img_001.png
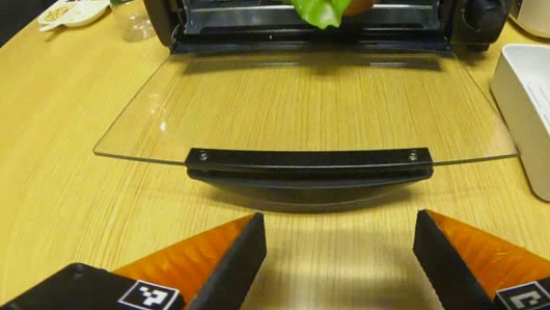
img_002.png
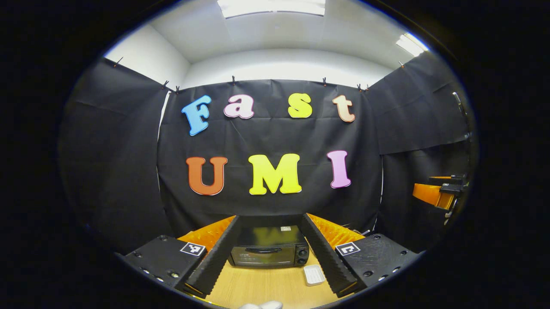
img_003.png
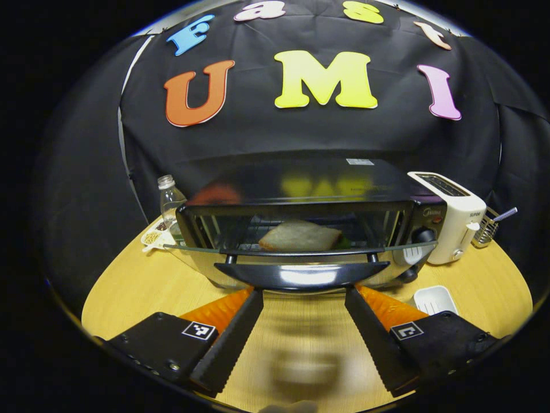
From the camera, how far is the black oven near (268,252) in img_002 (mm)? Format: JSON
{"result_mm": 384}
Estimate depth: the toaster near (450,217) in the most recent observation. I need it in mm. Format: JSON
{"result_mm": 186}
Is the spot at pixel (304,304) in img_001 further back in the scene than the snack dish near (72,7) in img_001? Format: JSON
{"result": false}
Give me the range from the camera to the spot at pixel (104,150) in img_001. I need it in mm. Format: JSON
{"result_mm": 257}
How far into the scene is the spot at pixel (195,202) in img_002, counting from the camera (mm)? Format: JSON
{"result_mm": 779}
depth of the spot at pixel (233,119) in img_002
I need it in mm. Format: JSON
{"result_mm": 880}
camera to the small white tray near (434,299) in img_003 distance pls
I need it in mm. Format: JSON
{"result_mm": 153}
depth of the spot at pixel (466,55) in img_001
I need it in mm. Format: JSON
{"result_mm": 271}
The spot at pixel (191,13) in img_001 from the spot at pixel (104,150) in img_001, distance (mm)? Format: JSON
{"result_mm": 176}
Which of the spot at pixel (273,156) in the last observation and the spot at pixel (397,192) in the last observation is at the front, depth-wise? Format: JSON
{"result": "spot at pixel (397,192) in the last observation"}
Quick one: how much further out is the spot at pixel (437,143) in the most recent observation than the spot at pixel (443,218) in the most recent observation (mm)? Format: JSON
{"result_mm": 283}
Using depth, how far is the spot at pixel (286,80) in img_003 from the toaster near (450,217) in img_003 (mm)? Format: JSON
{"result_mm": 583}
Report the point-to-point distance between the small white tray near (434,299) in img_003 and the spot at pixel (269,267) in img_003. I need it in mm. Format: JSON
{"result_mm": 252}
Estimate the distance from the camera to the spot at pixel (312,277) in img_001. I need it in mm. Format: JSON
{"result_mm": 176}
